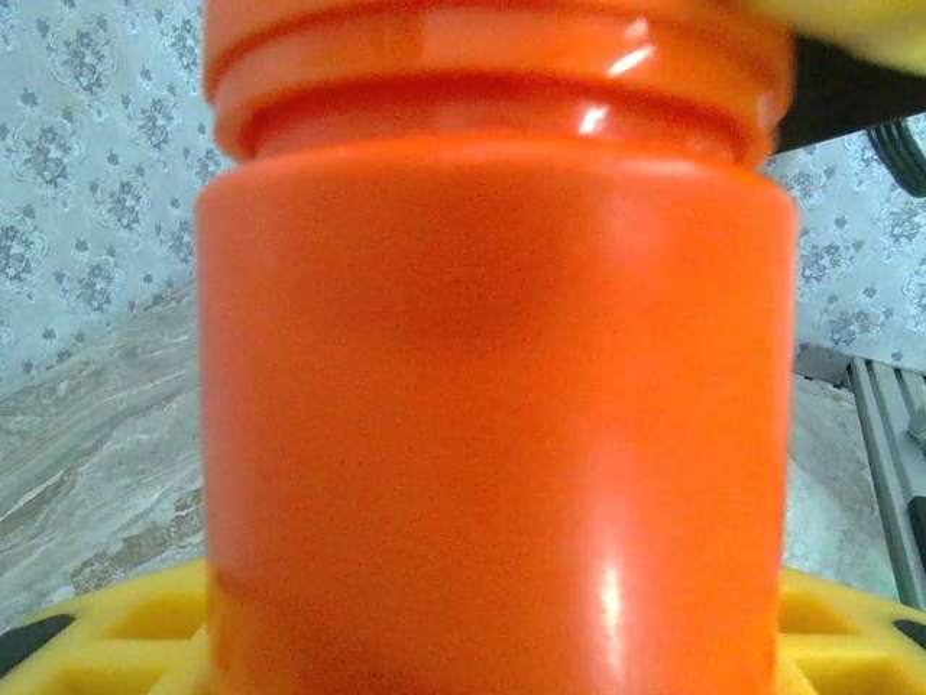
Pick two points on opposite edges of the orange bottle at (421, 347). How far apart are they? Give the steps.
Physical size ≈ 5.7 cm
Opposite edges: (201, 347), (790, 347)
Apparent size = 790 − 201 = 589 px
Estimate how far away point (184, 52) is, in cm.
57.2
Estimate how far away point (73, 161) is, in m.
0.50
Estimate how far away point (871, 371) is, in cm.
62.6
